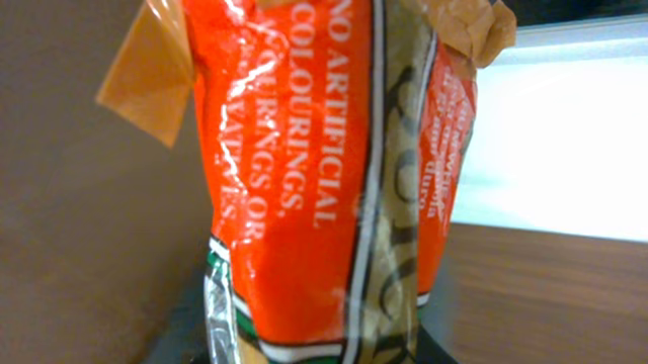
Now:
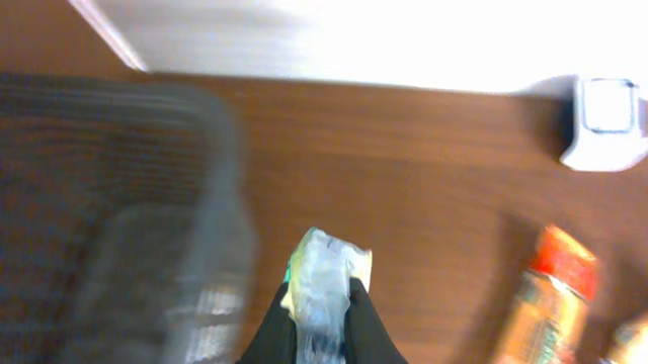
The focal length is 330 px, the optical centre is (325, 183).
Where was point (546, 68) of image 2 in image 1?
out of view
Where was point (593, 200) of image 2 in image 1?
out of view
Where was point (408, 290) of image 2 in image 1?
out of view
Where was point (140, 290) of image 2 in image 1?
out of view
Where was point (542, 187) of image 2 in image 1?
out of view
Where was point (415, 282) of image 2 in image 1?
out of view
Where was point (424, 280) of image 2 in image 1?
out of view
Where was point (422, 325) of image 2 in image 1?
out of view
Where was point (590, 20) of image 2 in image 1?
out of view
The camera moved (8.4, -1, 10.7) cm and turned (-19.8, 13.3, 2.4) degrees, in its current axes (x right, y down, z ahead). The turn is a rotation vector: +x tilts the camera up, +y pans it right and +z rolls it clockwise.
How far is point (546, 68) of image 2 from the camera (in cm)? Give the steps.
Same point in image 1: out of view, so can't triangulate
Depth ≈ 47.8 cm
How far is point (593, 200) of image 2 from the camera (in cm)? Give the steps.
Same point in image 1: out of view, so can't triangulate
Depth ≈ 46.4 cm
